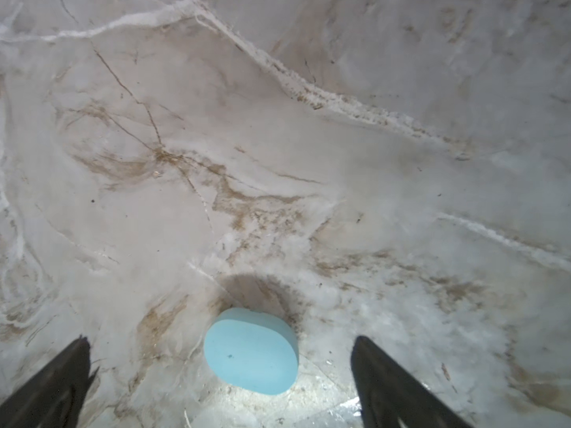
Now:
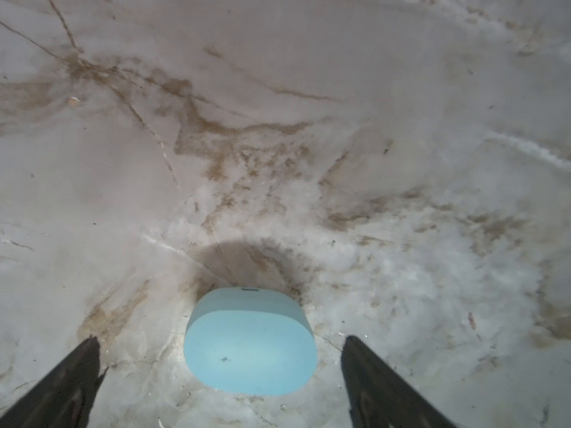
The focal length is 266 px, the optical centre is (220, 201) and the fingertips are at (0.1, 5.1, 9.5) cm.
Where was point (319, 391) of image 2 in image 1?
[311, 412]
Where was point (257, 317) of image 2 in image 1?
[255, 329]
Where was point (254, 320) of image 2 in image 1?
[253, 331]
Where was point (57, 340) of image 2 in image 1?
[124, 330]
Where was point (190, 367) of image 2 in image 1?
[210, 368]
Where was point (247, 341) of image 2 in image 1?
[247, 346]
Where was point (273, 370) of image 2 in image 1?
[267, 376]
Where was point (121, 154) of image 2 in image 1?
[179, 208]
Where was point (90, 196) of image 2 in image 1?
[158, 233]
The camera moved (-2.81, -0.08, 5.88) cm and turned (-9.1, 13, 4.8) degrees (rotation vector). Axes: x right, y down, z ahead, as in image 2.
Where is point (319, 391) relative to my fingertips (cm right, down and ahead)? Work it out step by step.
Same point in image 1: (311, 412)
Lens distortion: small
Without the rotation = (311, 412) rotated by (9.1, -13, -4.8) degrees = (255, 337)
Disparity in x = 255 - 319 = -64 px
Pixels from centre = 255 - 220 = 35 px
Depth = (focal length * move right - pixels from centre * move ahead) / disparity = (266 * (-2.81) - 35 * 5.88) / (-64) = (-747.46 - 205.8) / (-64) = -953.26 / (-64) = 14.9 cm
Right of the camera ≈ 5.5 cm
Down from the camera ≈ 10.0 cm
From the fingertips = (right, down, depth) - fingertips = (5.5, 10.0, 14.9) - (0.1, 5.1, 9.5) = (5.4, 4.9, 5.4) cm
Would the fingertips close on that exact spot? no
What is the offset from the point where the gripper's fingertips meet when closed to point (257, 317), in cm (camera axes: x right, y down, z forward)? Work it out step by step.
Same point in image 1: (255, 329)
Lens distortion: small
Without the rotation = (255, 329) rotated by (9.1, -13, -4.8) degrees = (202, 279)
Disparity in x = 202 - 257 = -55 px
Pixels from centre = 202 - 220 = -18 px
Depth = (focal length * move right - pixels from centre * move ahead) / disparity = (266 * (-2.81) - (-18) * 5.88) / (-55) = (-747.46 - (-105.84)) / (-55) = -641.62 / (-55) = 11.7 cm
Right of the camera ≈ 1.6 cm
Down from the camera ≈ 4.8 cm
From the fingertips = (right, down, depth) - fingertips = (1.6, 4.8, 11.7) - (0.1, 5.1, 9.5) = (1.5, -0.3, 2.2) cm
Would the fingertips close on that exact spot? no
